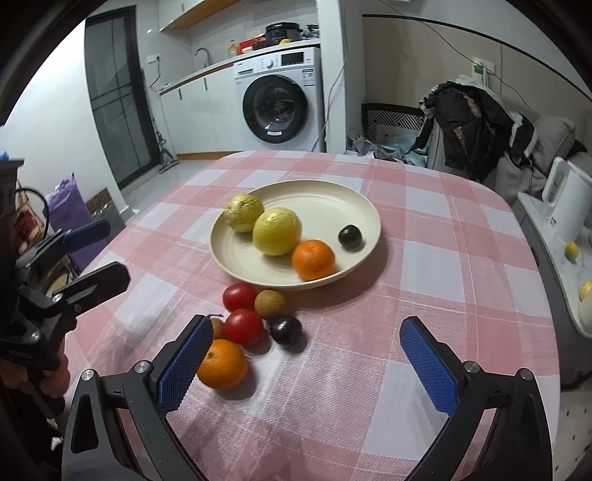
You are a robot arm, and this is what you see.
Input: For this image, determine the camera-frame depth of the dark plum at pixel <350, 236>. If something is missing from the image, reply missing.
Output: Its depth is about 0.235 metres.
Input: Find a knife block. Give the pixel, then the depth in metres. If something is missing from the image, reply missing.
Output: missing
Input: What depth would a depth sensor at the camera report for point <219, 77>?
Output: About 1.237 metres from the camera.
